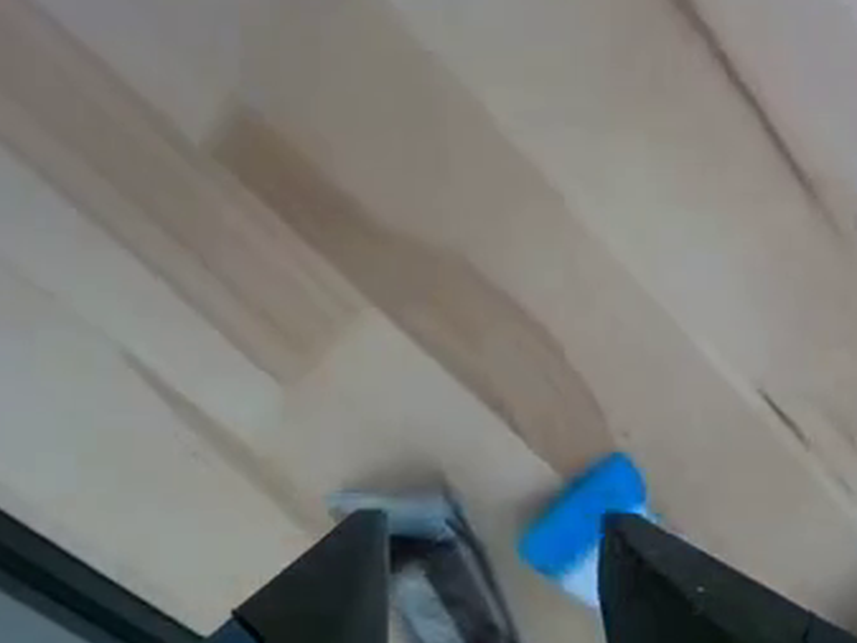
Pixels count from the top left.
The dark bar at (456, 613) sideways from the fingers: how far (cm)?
0.6 centimeters to the left

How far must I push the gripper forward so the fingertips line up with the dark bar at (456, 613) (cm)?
About 7.9 centimeters

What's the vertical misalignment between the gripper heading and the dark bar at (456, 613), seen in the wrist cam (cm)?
6.2 centimeters down

